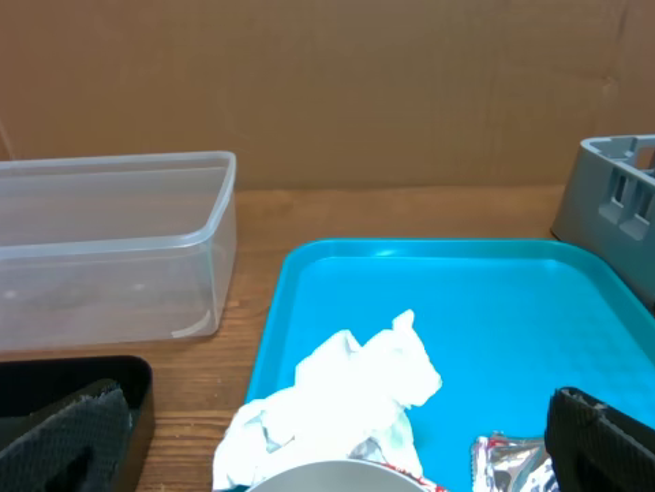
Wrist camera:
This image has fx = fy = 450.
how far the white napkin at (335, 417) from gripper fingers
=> 155 millimetres
